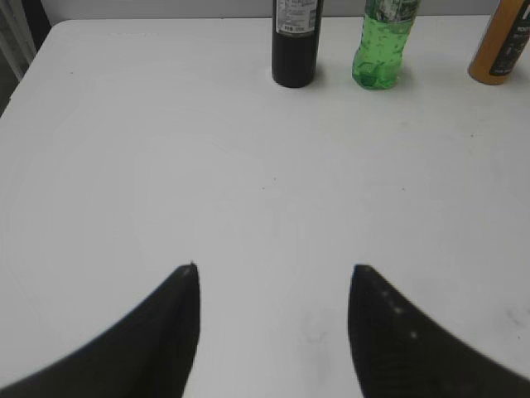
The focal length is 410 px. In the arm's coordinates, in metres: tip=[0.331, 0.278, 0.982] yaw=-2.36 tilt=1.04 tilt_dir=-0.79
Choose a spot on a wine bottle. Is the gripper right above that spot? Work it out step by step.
Wine bottle: at (296, 18)
Where the gripper would land: below the image
Gap right in the image ≈ 0.031 m
Gap up in the image ≈ 0.388 m
Image right, in the arm's axes = (cos(yaw), sin(yaw)) = (cos(-2.36), sin(-2.36)) = (-0.710, -0.704)
Image up, in the arm's axes = (-sin(yaw), cos(yaw)) = (0.704, -0.710)
Move = gap right * image right + gap up * image up = 0.031 * (-0.710, -0.704) + 0.388 * (0.704, -0.710) = (0.251, -0.297) m
Goal = tip + move = (0.331, 0.278) + (0.251, -0.297) = (0.582, -0.019) m
Length of the move = sqrt(0.251^2 + (-0.297)^2) = 0.389 m
Lined up (within 0.02 m)? 0.389 >= 0.02, so no
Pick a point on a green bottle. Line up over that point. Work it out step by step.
Green bottle: at (389, 18)
Where the gripper would land: below the image
Gap right in the image ≈ 0.136 m
Gap up in the image ≈ 0.387 m
Image right, in the arm's axes = (cos(yaw), sin(yaw)) = (cos(-2.36), sin(-2.36)) = (-0.710, -0.704)
Image up, in the arm's axes = (-sin(yaw), cos(yaw)) = (0.704, -0.710)
Move = gap right * image right + gap up * image up = 0.136 * (-0.710, -0.704) + 0.387 * (0.704, -0.710) = (0.176, -0.371) m
Goal = tip + move = (0.331, 0.278) + (0.176, -0.371) = (0.507, -0.093) m
Length of the move = sqrt(0.176^2 + (-0.371)^2) = 0.411 m
Lined up already (within 0.02 m)? 0.411 >= 0.02, so no
